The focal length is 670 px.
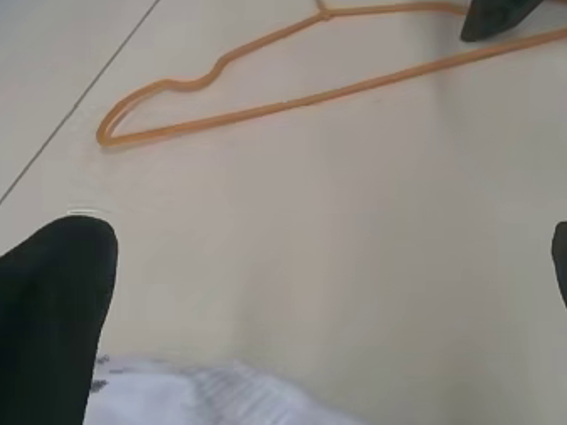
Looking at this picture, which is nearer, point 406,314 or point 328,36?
point 406,314

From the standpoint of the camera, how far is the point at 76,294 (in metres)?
0.08

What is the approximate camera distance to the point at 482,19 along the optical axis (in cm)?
34.1

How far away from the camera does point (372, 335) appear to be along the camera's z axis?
0.772ft

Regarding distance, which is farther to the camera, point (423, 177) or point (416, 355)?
point (423, 177)

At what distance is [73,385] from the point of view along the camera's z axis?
8.1cm

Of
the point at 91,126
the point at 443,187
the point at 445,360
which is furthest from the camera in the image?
the point at 91,126

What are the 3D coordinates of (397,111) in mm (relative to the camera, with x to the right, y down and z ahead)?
(56, -50, 329)

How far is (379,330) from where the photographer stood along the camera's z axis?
0.24m

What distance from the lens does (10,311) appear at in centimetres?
6.9

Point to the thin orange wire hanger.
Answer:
[330, 96]

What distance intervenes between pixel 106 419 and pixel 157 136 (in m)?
0.18

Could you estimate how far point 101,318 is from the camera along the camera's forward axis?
97 millimetres

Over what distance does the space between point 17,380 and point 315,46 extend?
34.8 cm

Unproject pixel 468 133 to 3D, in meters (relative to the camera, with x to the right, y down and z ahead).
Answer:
(0.084, -0.037, 0.305)

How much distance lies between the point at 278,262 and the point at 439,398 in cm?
8.8

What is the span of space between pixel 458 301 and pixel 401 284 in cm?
2.2

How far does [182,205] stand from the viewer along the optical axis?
1.037 ft
